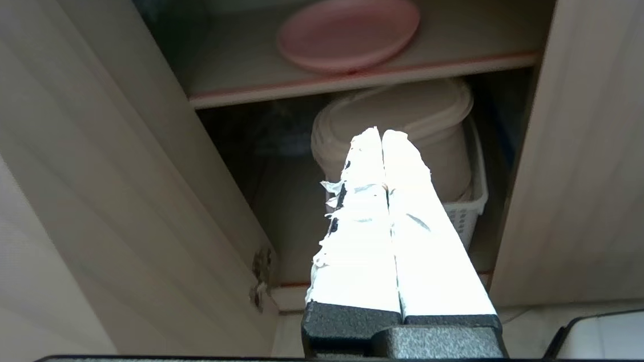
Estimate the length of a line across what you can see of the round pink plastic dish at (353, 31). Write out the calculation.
Actual span: about 19.3 cm
Edges: (280, 51), (419, 13)
Apparent span = sqrt((419 - 280)^2 + (51 - 13)^2) = 144 px
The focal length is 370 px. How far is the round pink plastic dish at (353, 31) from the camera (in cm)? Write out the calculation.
Depth = focal length * actual span / apparent span = 370 * 19.3 / 144 = 49.6 cm
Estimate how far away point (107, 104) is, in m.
0.340
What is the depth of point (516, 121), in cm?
65.6
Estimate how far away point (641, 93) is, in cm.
33.5
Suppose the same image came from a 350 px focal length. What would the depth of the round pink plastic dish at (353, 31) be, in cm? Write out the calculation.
Depth = focal length * actual span / apparent span = 350 * 19.3 / 144 = 46.9 cm
